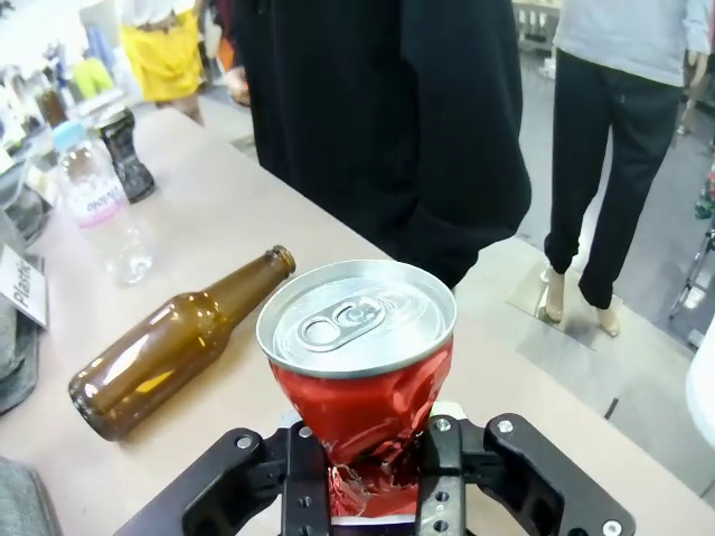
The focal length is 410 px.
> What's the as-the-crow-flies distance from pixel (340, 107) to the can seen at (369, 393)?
Around 39.5 cm
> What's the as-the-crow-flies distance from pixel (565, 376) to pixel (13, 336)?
Around 132.6 cm
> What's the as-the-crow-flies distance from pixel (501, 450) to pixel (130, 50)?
Around 256.7 cm
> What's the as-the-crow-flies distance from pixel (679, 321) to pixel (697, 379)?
Around 133.8 cm
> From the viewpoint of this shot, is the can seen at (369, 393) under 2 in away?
No
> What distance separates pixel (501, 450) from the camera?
Around 10.0 cm
